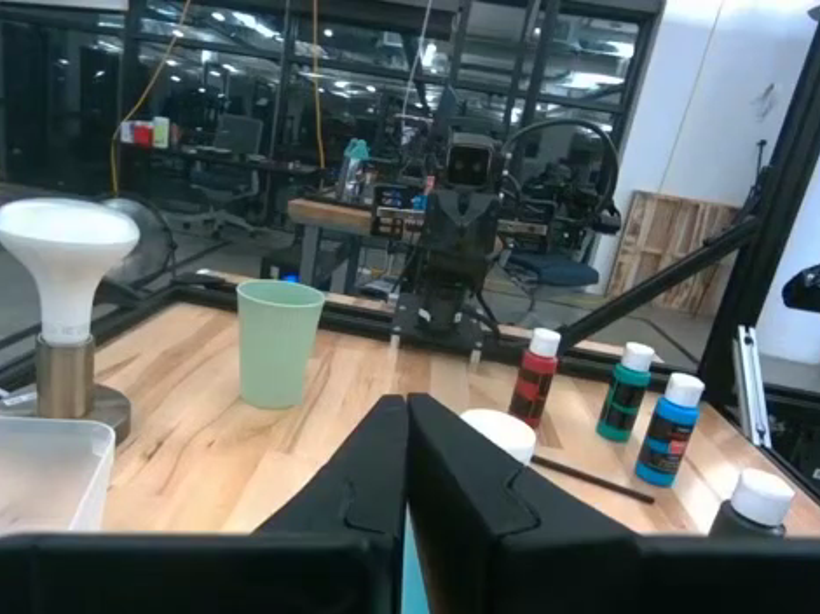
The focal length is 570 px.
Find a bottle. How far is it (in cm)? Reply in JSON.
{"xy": [674, 421], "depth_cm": 48.8}
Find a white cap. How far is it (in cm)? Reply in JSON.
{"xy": [503, 428], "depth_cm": 20.3}
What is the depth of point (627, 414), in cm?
57.1
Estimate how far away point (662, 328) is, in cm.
408.6
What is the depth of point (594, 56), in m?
4.19
